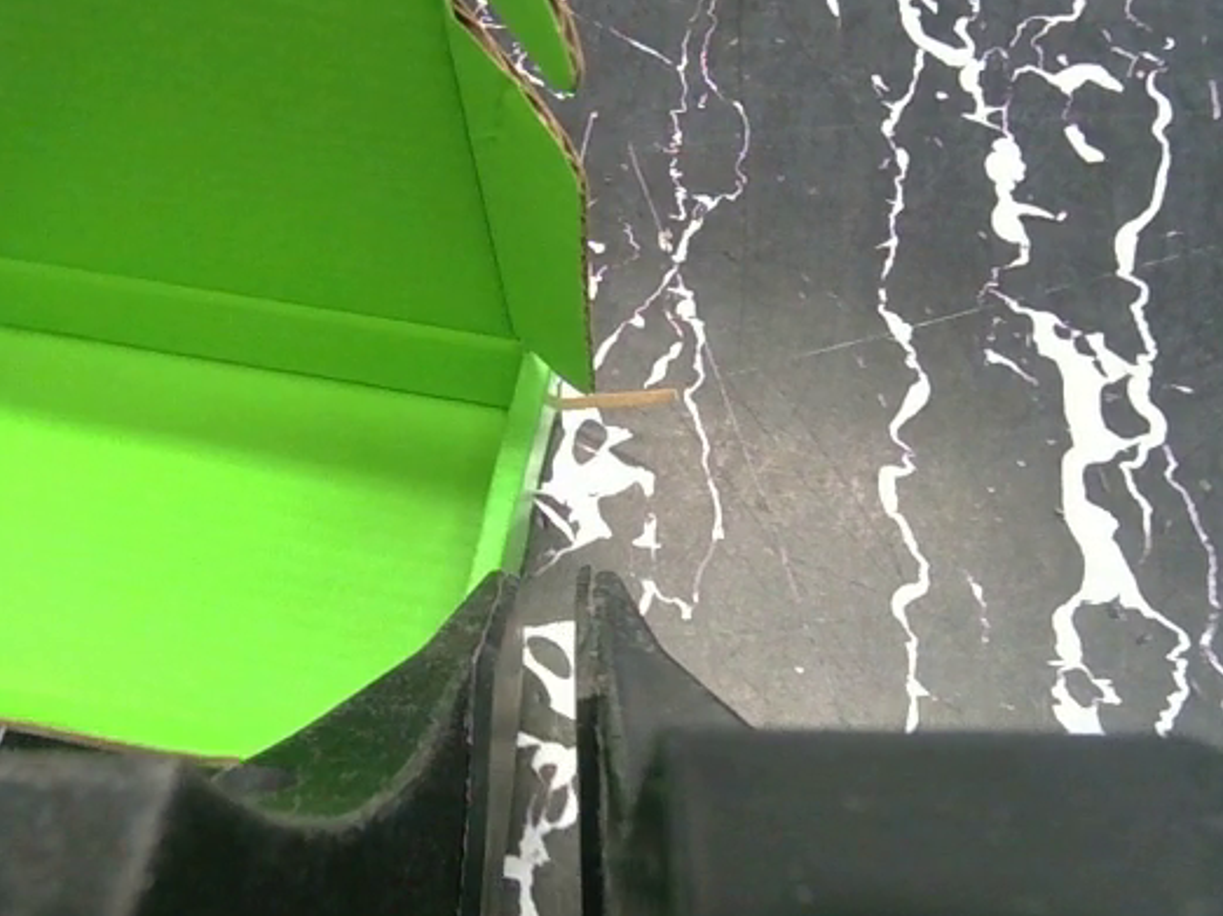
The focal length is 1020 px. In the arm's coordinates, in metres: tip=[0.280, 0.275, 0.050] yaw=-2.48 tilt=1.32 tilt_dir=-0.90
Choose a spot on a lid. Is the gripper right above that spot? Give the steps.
Lid: at (144, 90)
Going straight down, the gripper lands at: (557, 659)
Offset right in the picture ≈ -0.049 m
Offset up in the picture ≈ 0.052 m
Picture right, in the arm's axes = (cos(yaw), sin(yaw)) = (cos(-2.48), sin(-2.48)) = (-0.789, -0.614)
Picture up, in the arm's axes = (-sin(yaw), cos(yaw)) = (0.614, -0.789)
Move = offset right · picture right + offset up · picture up = -0.049 · (-0.789, -0.614) + 0.052 · (0.614, -0.789) = (0.071, -0.011) m
Goal = tip + move = (0.280, 0.275) + (0.071, -0.011) = (0.351, 0.264) m
Distance to move = √(0.071² + (-0.011)²) = 0.072 m
Lined up (within 0.02 m)? 0.072 ≥ 0.02, so no
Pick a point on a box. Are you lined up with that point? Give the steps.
Box: at (151, 450)
Going straight down, the gripper lands at: (557, 659)
Offset right in the picture ≈ -0.080 m
Offset up in the picture ≈ 0.041 m
Picture right, in the arm's axes = (cos(yaw), sin(yaw)) = (cos(-2.48), sin(-2.48)) = (-0.789, -0.614)
Picture up, in the arm's axes = (-sin(yaw), cos(yaw)) = (0.614, -0.789)
Move = offset right · picture right + offset up · picture up = -0.080 · (-0.789, -0.614) + 0.041 · (0.614, -0.789) = (0.088, 0.017) m
Goal = tip + move = (0.280, 0.275) + (0.088, 0.017) = (0.368, 0.292) m
Distance to move = √(0.088² + 0.017²) = 0.090 m
Lined up (within 0.02 m)? 0.090 ≥ 0.02, so no
